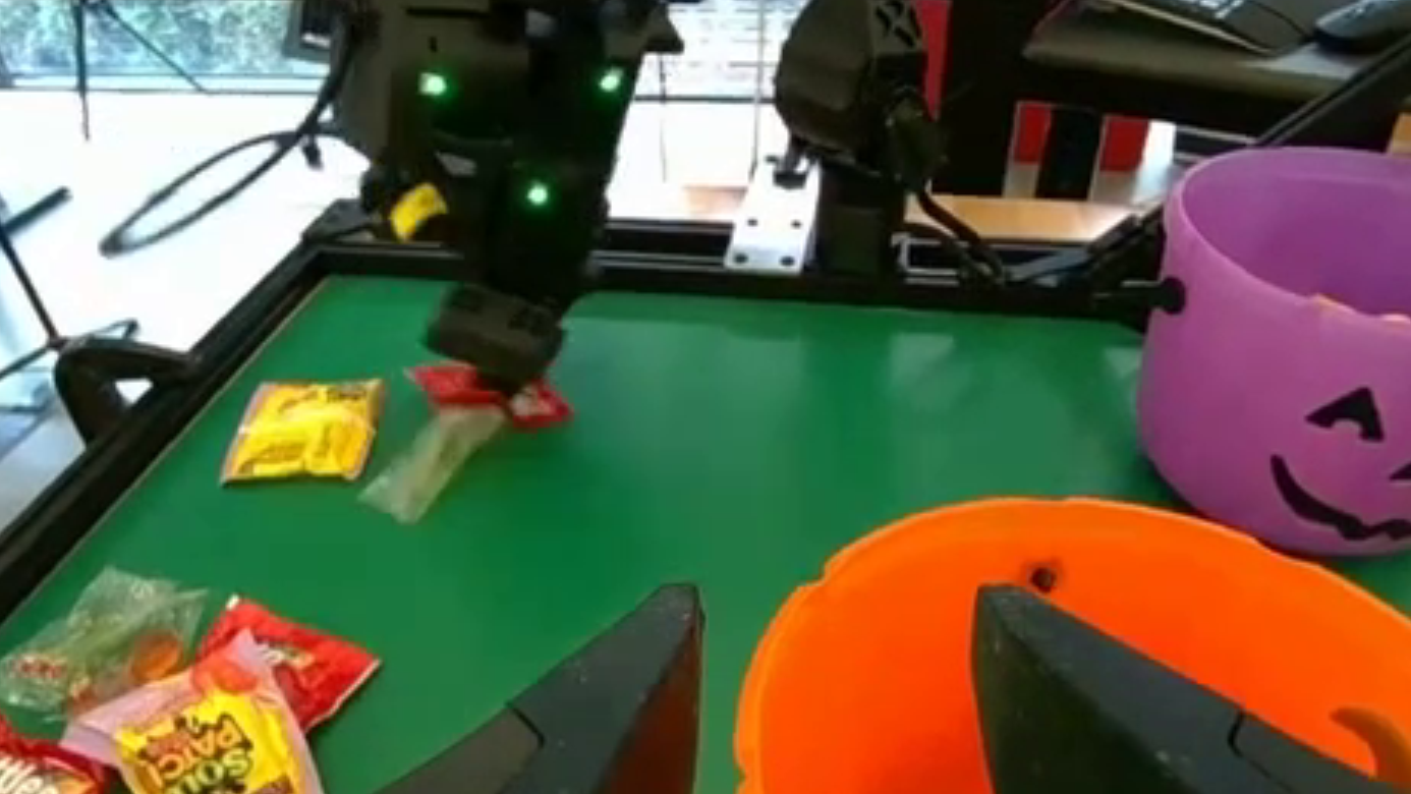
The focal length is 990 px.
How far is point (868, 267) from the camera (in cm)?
61.8
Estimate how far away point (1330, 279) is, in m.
0.492
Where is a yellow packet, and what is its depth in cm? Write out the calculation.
Pixel: (303, 429)
Opposite edges: (236, 432), (377, 432)
Apparent size = 377 - 236 = 141 px
Physical size ≈ 7.6 cm
Depth = focal length * physical size / apparent size = 990 * 7.6 / 141 = 53.4 cm
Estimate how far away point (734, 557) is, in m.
0.451
